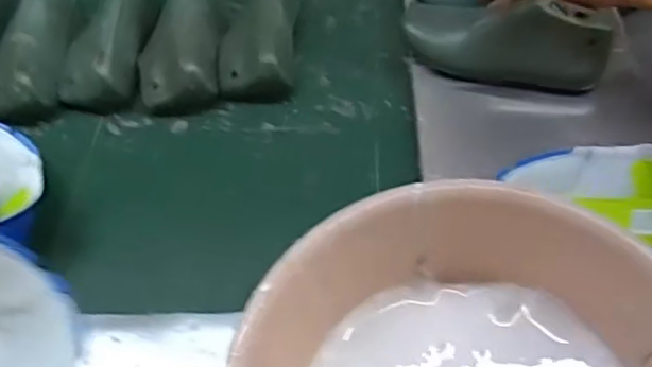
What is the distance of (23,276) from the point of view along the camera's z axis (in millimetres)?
377

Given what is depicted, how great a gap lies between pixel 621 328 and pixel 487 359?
99 millimetres

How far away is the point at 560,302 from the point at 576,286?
0.070 feet

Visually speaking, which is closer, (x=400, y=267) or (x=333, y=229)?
(x=333, y=229)

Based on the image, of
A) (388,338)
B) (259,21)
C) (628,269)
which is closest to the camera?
(628,269)

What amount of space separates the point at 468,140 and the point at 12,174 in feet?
1.463

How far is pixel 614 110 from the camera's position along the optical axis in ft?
2.377

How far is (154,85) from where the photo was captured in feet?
2.499

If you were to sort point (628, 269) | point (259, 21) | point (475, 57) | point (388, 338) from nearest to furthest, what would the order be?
1. point (628, 269)
2. point (388, 338)
3. point (475, 57)
4. point (259, 21)

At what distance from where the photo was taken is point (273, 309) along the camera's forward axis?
0.450m

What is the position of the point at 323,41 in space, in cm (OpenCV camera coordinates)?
(-0.3, -17.2, 80.7)

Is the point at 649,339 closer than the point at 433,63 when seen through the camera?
Yes

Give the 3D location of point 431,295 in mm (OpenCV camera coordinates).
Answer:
(85, 89, 538)

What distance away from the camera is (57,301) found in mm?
383

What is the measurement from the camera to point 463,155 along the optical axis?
26.89 inches

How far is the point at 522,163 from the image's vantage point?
0.620 meters

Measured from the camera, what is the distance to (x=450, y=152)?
2.244 feet

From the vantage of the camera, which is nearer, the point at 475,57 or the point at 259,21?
the point at 475,57

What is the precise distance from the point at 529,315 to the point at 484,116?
0.813 feet

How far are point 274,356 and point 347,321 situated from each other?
0.252 ft

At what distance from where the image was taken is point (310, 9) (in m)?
0.830

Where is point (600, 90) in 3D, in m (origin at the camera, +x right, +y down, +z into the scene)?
(0.307, -0.104, 0.730)

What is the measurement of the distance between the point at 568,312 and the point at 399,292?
13.1 centimetres
